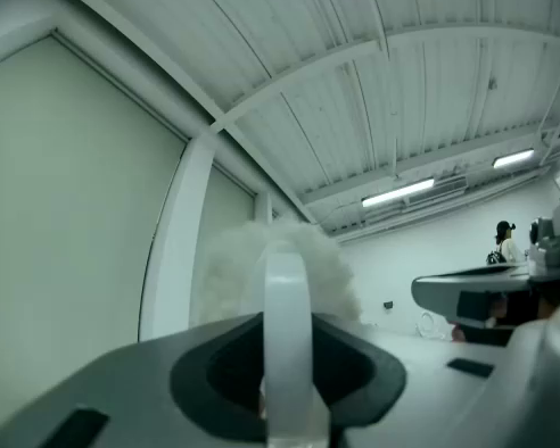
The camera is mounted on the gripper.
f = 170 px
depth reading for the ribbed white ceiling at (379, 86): 1.25 metres.
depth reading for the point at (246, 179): 1.90 metres.
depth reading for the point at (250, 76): 1.19 metres.
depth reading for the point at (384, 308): 2.69 metres.
